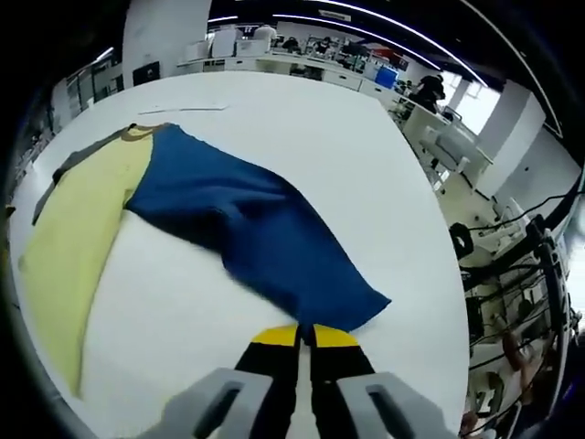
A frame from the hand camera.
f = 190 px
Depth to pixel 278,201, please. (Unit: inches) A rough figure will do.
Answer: 7
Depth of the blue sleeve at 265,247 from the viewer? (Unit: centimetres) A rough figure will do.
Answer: 16
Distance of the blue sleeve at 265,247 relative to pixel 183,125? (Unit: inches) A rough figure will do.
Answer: 13
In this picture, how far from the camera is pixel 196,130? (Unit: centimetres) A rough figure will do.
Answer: 27
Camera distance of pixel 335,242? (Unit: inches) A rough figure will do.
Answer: 7
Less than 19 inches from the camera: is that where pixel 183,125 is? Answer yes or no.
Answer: Yes.
